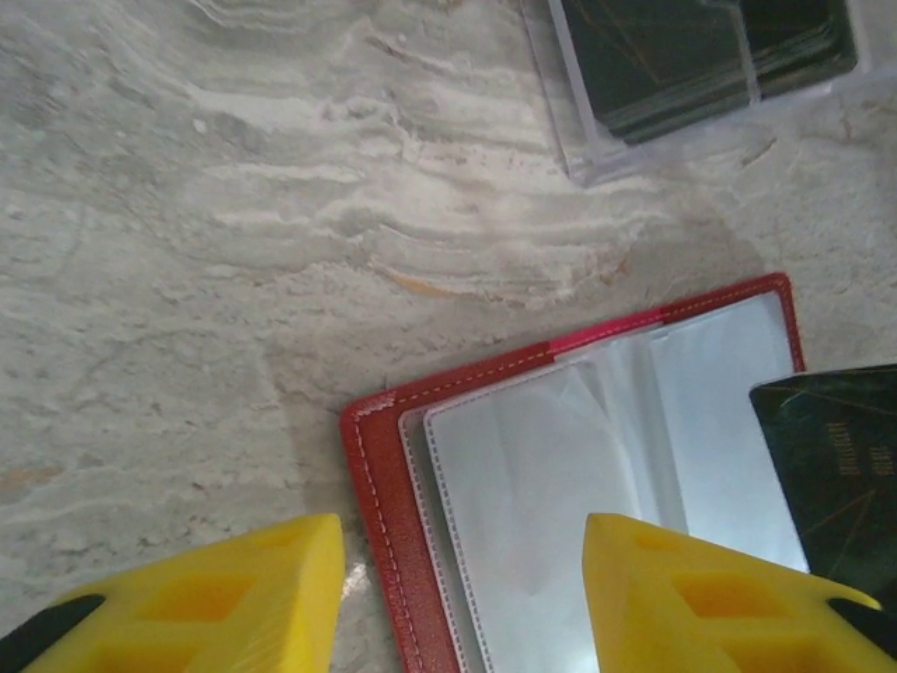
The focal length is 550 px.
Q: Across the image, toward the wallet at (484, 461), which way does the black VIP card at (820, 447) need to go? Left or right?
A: left
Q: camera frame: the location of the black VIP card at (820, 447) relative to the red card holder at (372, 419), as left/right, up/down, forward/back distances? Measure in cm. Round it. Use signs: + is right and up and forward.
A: [+10, -1, +0]
